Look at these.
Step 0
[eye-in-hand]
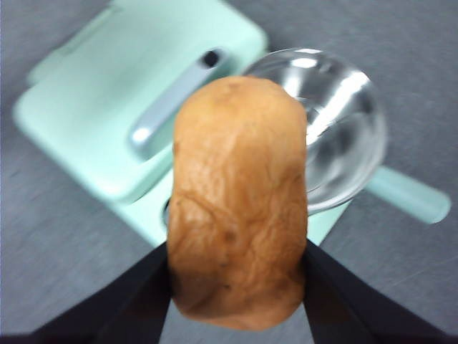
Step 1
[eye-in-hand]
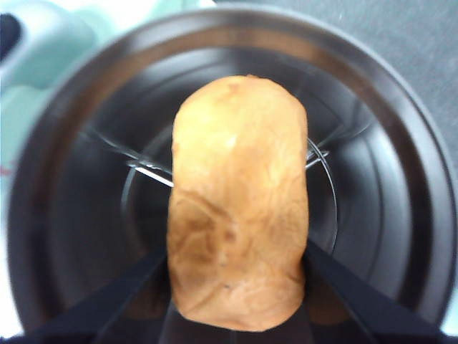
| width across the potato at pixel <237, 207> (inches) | 2 |
